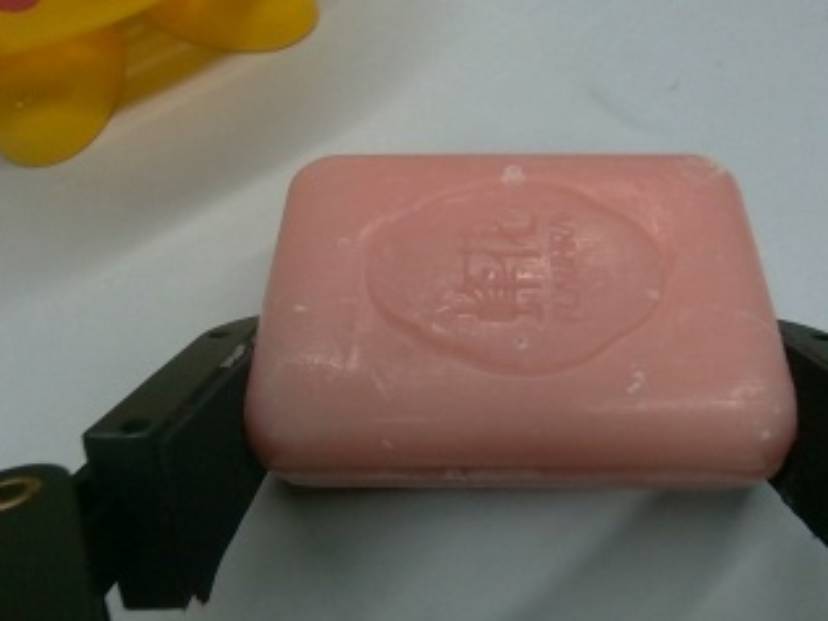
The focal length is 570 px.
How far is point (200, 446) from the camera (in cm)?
6.8
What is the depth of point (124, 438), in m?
0.061
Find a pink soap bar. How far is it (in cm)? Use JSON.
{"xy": [520, 320], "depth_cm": 7.5}
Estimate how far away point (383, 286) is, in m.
0.078
